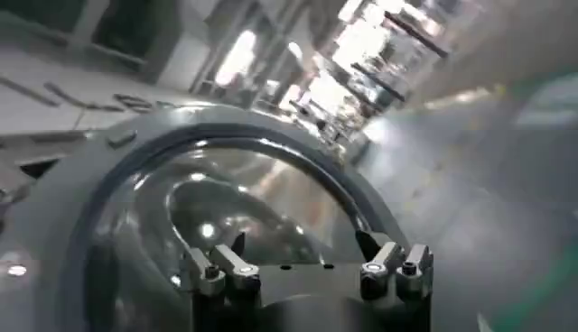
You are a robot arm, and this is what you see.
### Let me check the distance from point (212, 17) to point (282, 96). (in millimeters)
about 1661 millimeters

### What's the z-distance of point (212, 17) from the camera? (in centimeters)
about 473 centimeters

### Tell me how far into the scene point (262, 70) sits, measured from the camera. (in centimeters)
about 508 centimeters

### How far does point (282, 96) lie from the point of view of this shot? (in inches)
about 203 inches

